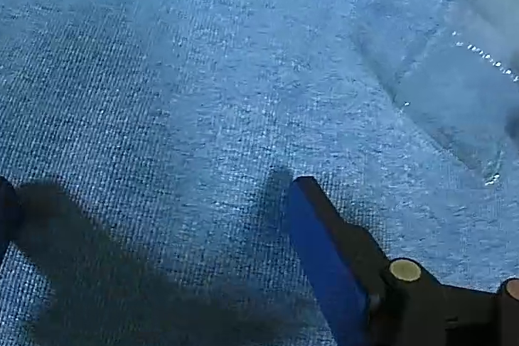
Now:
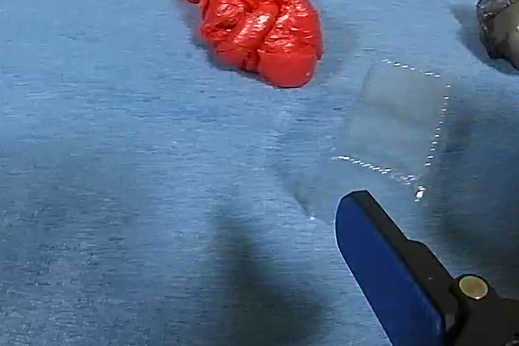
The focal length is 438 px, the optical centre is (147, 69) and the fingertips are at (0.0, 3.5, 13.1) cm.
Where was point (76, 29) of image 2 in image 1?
out of view
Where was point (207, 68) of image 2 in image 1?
out of view
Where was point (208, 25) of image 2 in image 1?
out of view
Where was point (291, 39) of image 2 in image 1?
out of view
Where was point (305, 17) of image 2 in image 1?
out of view
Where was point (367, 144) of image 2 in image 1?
[487, 33]
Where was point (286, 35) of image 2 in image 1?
out of view
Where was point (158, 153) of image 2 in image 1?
[210, 1]
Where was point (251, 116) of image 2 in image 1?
out of view
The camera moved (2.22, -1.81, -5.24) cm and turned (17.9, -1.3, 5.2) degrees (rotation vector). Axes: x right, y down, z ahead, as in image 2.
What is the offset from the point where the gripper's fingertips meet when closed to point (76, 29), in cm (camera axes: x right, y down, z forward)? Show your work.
Match in image 1: out of view, so can't triangulate
Depth ~ 30.0 cm
Right of the camera = (x - centre x) * depth / focal length = (76 - 147) * 30.0 / 438 = -4.9 cm
Down from the camera = (y - centre y) * depth / focal length = (29 - 69) * 30.0 / 438 = -2.7 cm
From the fingertips = (right, down, depth) - fingertips = (-4.9, -2.7, 30.0) - (0.0, 3.5, 13.1) = (-4.9, -6.2, 16.9) cm
Would closing now pinch that exact spot? no
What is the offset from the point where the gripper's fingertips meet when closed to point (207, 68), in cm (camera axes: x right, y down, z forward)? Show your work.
Match in image 1: out of view, so can't triangulate
Depth ~ 25.8 cm
Right of the camera = (x - centre x) * depth / focal length = (207 - 147) * 25.8 / 438 = 3.5 cm
Down from the camera = (y - centre y) * depth / focal length = (68 - 69) * 25.8 / 438 = -0.1 cm
From the fingertips = (right, down, depth) - fingertips = (3.5, -0.1, 25.8) - (0.0, 3.5, 13.1) = (3.5, -3.6, 12.7) cm
Would closing now pinch that exact spot? no
